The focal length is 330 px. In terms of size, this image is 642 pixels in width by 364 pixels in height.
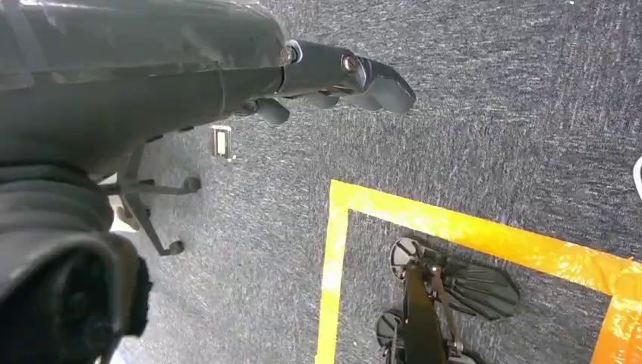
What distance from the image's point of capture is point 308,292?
63.1 cm

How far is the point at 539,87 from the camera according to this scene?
0.373m

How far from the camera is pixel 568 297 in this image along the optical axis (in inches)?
14.79

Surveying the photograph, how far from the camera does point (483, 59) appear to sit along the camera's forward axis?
1.320 feet

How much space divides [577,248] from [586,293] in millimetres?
53

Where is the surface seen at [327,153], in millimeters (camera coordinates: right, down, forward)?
(11, -48, 561)

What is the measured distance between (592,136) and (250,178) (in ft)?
1.844

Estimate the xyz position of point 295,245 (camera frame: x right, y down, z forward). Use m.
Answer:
(-0.049, 0.124, 0.636)

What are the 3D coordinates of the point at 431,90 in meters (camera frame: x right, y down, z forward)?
(0.150, -0.125, 0.442)

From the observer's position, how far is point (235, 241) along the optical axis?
746 millimetres

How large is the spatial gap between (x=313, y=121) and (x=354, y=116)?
0.085 m

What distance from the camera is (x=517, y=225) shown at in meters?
0.398

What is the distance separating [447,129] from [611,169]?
0.181 m

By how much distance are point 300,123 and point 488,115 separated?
0.307 m

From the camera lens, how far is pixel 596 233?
35.7cm

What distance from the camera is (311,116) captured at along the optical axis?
57.3cm

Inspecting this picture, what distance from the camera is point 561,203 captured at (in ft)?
1.219

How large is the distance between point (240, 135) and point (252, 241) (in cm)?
22.7

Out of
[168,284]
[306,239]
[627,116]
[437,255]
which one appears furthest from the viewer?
[168,284]

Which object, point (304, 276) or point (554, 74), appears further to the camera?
point (304, 276)

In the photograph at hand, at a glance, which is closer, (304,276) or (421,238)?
(421,238)

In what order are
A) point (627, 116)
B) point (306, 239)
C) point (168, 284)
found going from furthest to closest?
point (168, 284), point (306, 239), point (627, 116)
